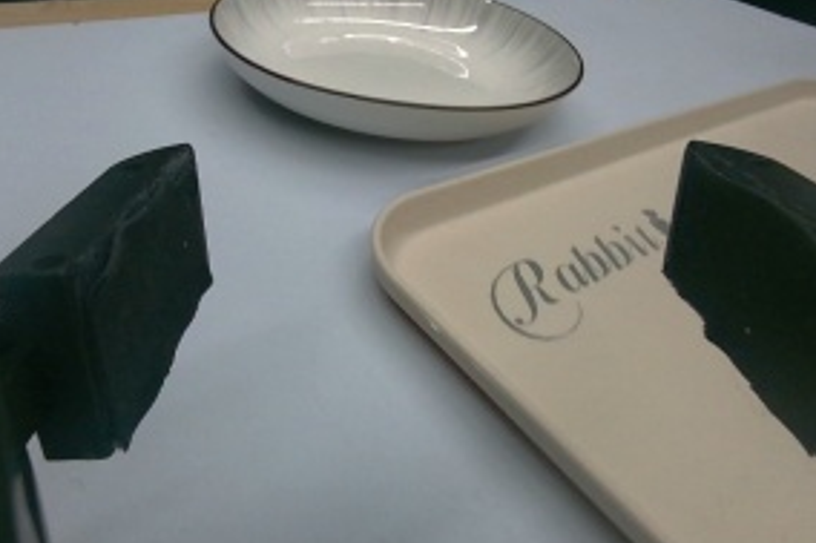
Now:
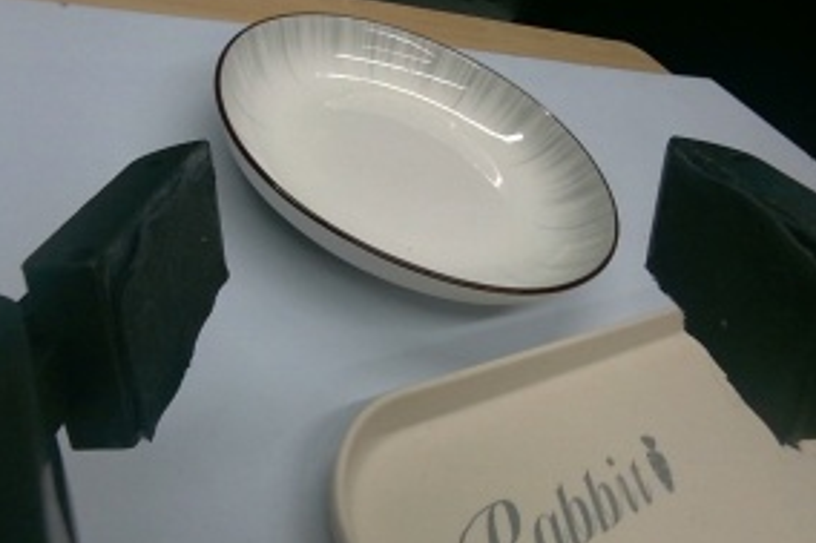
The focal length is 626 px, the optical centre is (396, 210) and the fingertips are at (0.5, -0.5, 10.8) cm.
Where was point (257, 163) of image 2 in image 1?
[256, 63]
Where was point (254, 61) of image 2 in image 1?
[239, 17]
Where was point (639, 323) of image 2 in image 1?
[630, 129]
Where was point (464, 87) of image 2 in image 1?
[427, 5]
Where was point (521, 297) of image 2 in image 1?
[506, 113]
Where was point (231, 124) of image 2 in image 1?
[230, 47]
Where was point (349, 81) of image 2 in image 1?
[323, 23]
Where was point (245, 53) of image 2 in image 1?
[231, 10]
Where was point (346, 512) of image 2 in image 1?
[389, 264]
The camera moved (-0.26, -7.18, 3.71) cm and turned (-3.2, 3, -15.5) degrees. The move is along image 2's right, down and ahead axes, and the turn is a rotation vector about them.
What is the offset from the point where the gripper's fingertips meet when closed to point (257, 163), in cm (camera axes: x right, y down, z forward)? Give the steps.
In image 1: (256, 63)
Lens distortion: small
Without the rotation = (256, 63) rotated by (3.2, -3, 15.5) degrees = (270, -14)
Shift in y = -14 - 163 = -177 px
Pixels from centre = -14 - 210 = -224 px
Depth = (focal length × move down - pixels from centre × move ahead) / shift = (626 × (-7.18) - (-224) × 3.71) / (-177) = (-4494.68 - (-831.04)) / (-177) = -3663.64 / (-177) = 20.7 cm
Right of the camera = (x - centre x) × depth / focal length = (257 - 396) × 20.7 / 626 = -4.6 cm
Down from the camera = (y - centre y) × depth / focal length = (163 - 210) × 20.7 / 626 = -1.6 cm
Offset = (right, down, depth) - fingertips = (-4.6, -1.6, 20.7) - (0.5, -0.5, 10.8) = (-5.1, -1.1, 9.9) cm
Would the fingertips close on that exact spot? no
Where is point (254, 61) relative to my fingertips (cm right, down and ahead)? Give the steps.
In image 1: (239, 17)
Lens distortion: small
Without the rotation = (239, 17) rotated by (3.2, -3, 15.5) degrees = (265, -65)
Shift in y = -65 - 61 = -126 px
Pixels from centre = -65 - 210 = -275 px
Depth = (focal length × move down - pixels from centre × move ahead) / shift = (626 × (-7.18) - (-275) × 3.71) / (-126) = (-4494.68 - (-1020.25)) / (-126) = -3474.43 / (-126) = 27.6 cm
Right of the camera = (x - centre x) × depth / focal length = (254 - 396) × 27.6 / 626 = -6.3 cm
Down from the camera = (y - centre y) × depth / focal length = (61 - 210) × 27.6 / 626 = -6.6 cm
Offset = (right, down, depth) - fingertips = (-6.3, -6.6, 27.6) - (0.5, -0.5, 10.8) = (-6.8, -6.1, 16.8) cm
Would the fingertips close on that exact spot? no
